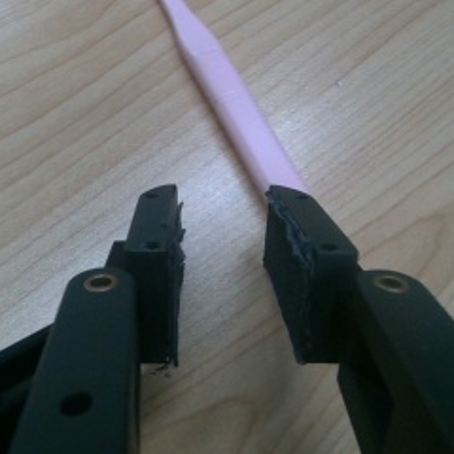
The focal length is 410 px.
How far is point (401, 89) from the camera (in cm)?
14.3
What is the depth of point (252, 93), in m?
0.137
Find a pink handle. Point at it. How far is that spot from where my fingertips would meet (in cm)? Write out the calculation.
Where the fingertips would meet: at (233, 234), depth: about 11.2 cm
Pink handle: at (235, 104), depth: about 13.0 cm
Ahead = object depth - fingertip depth = 13.0 - 11.2 = 1.8 cm
Right of the fingertips: about 0.2 cm
Down from the fingertips: about -4.1 cm
Distance = sqrt(ahead^2 + right^2 + down^2) = sqrt(1.8^2 + 0.2^2 + (-4.1)^2) = 4.5 cm
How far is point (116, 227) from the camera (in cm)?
11.5
